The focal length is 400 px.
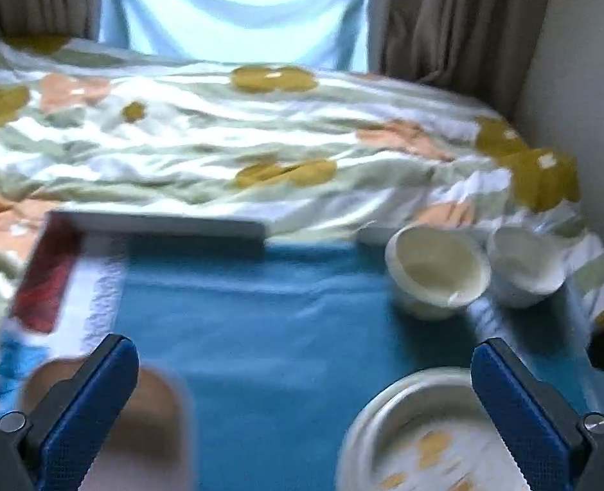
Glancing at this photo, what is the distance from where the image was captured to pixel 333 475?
0.302 meters

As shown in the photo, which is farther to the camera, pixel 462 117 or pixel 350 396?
pixel 462 117

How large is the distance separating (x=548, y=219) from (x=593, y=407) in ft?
2.093

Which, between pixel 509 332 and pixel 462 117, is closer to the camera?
pixel 509 332

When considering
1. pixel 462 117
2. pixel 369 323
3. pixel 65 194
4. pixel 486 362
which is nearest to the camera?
pixel 486 362

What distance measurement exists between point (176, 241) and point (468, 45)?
1.369 metres

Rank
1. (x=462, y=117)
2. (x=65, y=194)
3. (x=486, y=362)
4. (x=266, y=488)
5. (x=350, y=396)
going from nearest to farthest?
(x=486, y=362)
(x=266, y=488)
(x=350, y=396)
(x=65, y=194)
(x=462, y=117)

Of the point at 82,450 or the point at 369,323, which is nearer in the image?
the point at 82,450

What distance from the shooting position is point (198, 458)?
0.296 m

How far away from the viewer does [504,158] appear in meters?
0.978

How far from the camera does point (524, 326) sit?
1.437 feet

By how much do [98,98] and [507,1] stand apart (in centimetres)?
142.7

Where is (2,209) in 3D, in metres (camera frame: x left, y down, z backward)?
(0.653, -0.068, -0.680)

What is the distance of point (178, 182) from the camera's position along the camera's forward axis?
0.810 metres

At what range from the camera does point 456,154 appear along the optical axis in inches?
41.48

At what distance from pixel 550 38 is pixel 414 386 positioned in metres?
1.463

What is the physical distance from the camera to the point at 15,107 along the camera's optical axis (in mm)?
836

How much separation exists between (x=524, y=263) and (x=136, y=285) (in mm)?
491

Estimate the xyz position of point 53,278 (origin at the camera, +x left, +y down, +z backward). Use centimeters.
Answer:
(28.4, 4.1, -38.8)

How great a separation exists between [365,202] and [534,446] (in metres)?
0.742

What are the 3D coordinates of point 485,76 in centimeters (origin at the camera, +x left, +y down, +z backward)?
(-74.2, -67.4, -137.5)

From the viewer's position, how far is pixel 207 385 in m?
0.345

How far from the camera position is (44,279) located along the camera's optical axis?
0.375 m
